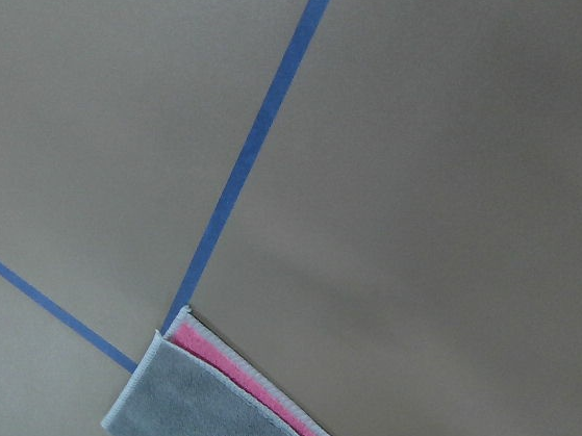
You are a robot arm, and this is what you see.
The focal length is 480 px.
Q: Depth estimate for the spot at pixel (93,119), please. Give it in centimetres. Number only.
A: 31.0
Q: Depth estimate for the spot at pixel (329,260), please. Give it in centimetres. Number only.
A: 27.6
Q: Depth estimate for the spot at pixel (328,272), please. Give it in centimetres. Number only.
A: 27.8
